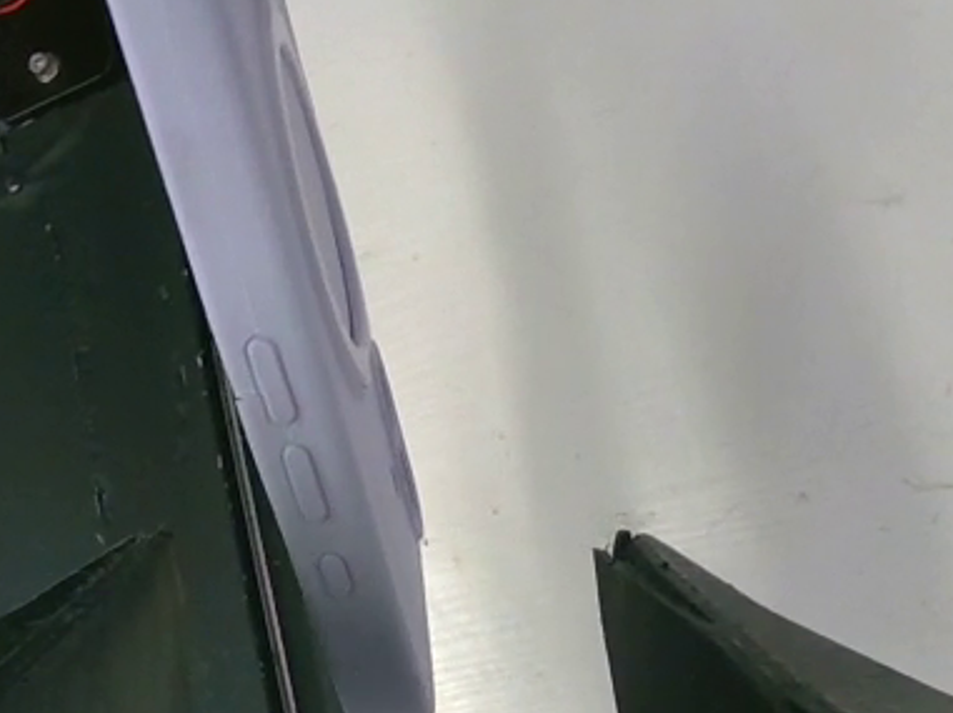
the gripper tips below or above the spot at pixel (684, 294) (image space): Below.
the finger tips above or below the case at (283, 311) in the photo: Below.
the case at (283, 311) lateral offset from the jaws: 1.2 centimetres to the left.
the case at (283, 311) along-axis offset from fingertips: 0.5 centimetres.
